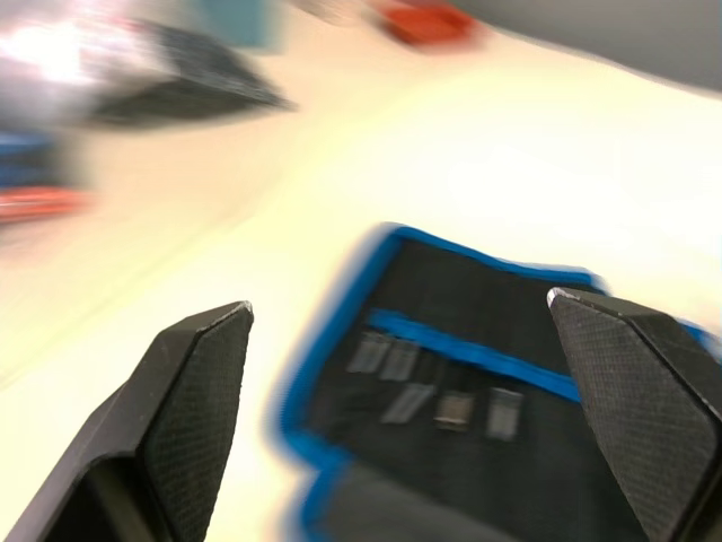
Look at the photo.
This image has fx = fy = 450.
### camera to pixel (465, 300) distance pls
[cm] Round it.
about 26 centimetres

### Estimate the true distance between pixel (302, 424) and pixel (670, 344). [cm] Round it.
about 16 centimetres

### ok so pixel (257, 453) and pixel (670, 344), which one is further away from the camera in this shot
pixel (257, 453)

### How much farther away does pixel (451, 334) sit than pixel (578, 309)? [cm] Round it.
about 15 centimetres

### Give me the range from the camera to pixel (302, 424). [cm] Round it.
about 20 centimetres

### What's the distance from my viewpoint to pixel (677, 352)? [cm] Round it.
about 7 centimetres

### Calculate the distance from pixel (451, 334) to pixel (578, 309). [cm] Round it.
about 15 centimetres

